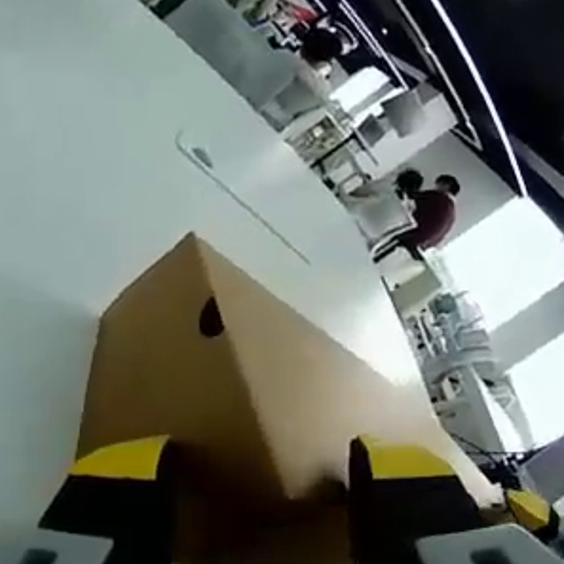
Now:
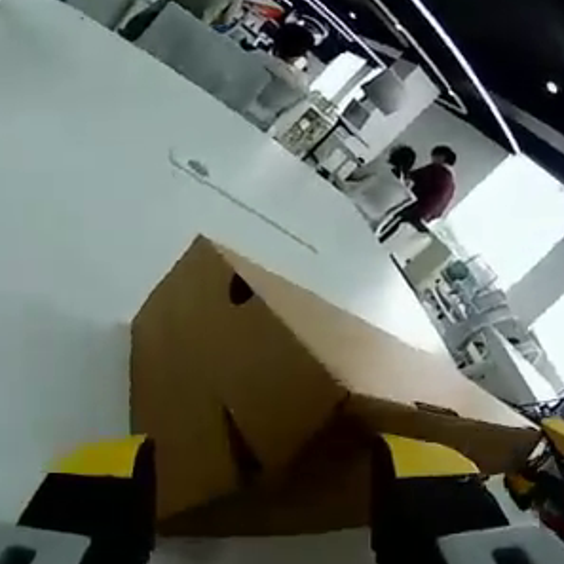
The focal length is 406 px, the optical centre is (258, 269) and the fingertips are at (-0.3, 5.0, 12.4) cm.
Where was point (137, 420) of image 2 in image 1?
[89, 428]
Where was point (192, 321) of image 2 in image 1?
[167, 331]
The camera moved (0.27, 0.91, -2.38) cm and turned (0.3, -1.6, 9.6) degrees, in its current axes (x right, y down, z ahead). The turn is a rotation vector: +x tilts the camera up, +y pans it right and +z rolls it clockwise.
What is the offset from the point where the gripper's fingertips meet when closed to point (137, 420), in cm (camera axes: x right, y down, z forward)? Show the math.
Match in image 1: (89, 428)
Lens distortion: too large to triangulate
Depth ≈ 21.6 cm
Right of the camera ≈ -7.0 cm
Down from the camera ≈ 8.8 cm
Offset = (right, down, depth) - fingertips = (-7.0, 8.8, 21.6) - (-0.3, 5.0, 12.4) = (-6.7, 3.8, 9.2) cm
Between the fingers? no
